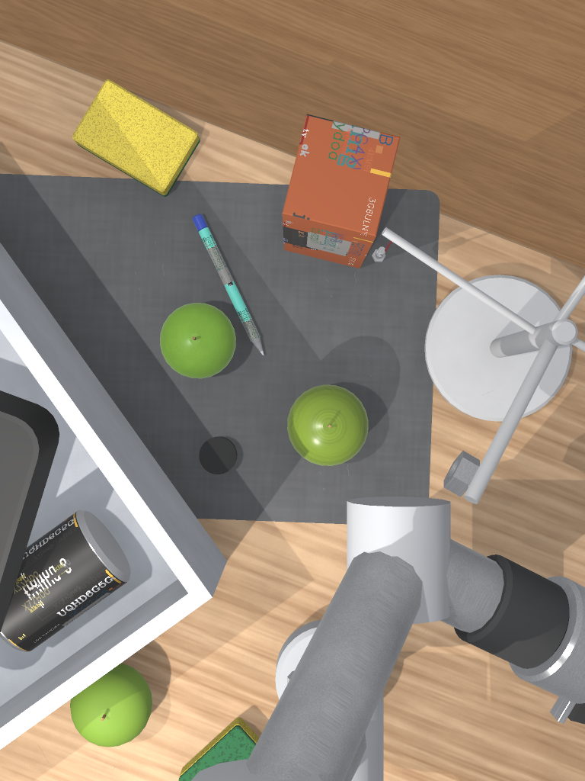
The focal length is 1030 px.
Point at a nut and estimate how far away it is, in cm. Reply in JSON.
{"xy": [461, 474], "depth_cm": 70.0}
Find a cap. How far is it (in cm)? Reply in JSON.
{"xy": [218, 455], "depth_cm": 90.9}
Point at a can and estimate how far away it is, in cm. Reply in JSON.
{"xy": [62, 580], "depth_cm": 84.5}
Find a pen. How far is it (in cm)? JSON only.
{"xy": [228, 281], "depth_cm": 91.4}
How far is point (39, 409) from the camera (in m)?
0.797
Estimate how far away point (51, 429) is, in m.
0.791
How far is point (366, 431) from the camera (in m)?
0.877
